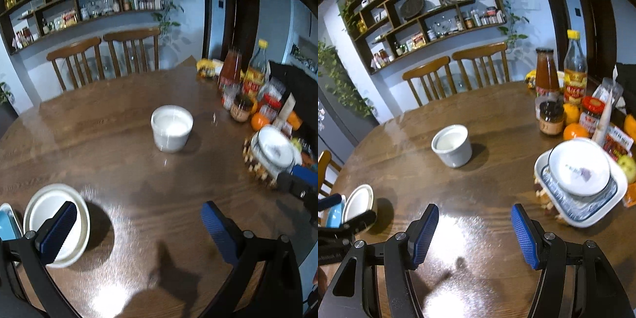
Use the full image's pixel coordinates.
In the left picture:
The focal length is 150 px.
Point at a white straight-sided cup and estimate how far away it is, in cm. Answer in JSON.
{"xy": [171, 128], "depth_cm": 32.7}
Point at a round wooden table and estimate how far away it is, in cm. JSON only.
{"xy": [103, 152], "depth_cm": 34.0}
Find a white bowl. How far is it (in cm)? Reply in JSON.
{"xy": [47, 208], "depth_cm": 23.4}
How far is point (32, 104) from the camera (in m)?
1.08
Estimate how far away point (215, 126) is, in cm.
35.7
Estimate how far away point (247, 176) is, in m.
0.27
